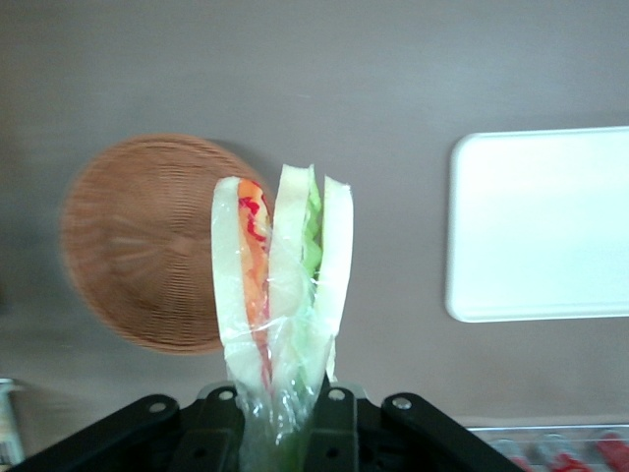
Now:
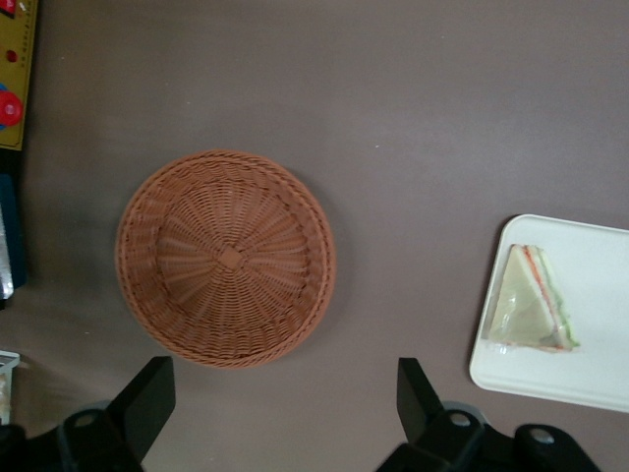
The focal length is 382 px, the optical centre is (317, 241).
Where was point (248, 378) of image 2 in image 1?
hidden
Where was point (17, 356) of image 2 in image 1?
[7, 381]
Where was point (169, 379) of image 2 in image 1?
on the gripper
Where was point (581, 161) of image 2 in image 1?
[524, 62]
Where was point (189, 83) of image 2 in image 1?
[92, 72]
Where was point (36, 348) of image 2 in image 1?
[24, 370]
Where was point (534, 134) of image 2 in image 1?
[467, 43]
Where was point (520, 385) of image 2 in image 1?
[504, 311]
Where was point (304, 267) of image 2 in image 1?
hidden
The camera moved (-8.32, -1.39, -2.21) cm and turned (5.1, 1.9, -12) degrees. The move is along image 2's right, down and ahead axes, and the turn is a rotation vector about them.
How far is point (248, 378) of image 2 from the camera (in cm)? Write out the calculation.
In image 1: hidden, so can't triangulate
Depth by eye ≈ 58.0 cm
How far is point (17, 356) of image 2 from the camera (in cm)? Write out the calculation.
In image 1: (7, 381)
Lens distortion: small
Corrected for the turn = (7, 381) rotated by (-5.1, -1.9, 12) degrees = (-52, 351)
Shift in x = -52 - 17 = -69 px
Pixels from centre = -52 - 317 = -369 px
Depth = (focal length × move right - pixels from centre × move ahead) / shift = (382 × (-8.32) - (-369) × (-2.21)) / (-69) = (-3178.24 - 815.49) / (-69) = -3993.73 / (-69) = 57.9 cm
